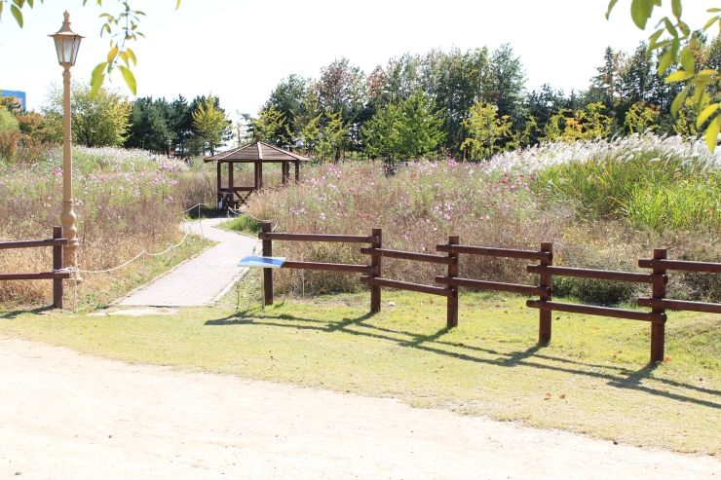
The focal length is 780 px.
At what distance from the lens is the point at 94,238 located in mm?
15766

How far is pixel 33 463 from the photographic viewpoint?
5105 mm

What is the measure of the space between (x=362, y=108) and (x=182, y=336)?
181 feet

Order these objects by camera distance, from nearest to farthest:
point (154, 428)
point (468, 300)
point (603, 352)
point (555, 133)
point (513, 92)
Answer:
point (154, 428), point (603, 352), point (468, 300), point (555, 133), point (513, 92)

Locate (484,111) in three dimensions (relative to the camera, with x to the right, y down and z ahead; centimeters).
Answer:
(738, -764, 4644)

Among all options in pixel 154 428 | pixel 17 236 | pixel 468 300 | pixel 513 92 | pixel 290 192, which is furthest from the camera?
pixel 513 92

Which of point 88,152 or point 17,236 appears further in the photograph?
point 88,152

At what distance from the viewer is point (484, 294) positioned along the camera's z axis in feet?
42.9

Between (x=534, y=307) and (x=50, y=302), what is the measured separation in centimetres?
766

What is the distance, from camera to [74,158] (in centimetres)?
3388

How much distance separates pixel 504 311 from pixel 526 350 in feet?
8.04

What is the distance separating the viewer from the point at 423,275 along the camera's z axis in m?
13.5

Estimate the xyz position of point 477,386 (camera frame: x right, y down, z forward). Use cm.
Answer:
(116, 145, 775)

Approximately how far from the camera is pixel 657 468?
211 inches

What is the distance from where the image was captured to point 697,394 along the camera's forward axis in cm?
755

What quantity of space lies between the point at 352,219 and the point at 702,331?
801cm

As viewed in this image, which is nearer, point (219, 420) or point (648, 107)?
point (219, 420)

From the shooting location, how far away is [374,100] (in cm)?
6341

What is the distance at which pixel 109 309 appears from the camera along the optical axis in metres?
12.3

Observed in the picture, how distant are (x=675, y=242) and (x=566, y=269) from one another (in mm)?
4409

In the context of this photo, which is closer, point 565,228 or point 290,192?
point 565,228

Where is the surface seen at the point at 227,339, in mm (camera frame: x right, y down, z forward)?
(-1719, 1284, 10102)

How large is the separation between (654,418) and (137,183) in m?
20.5
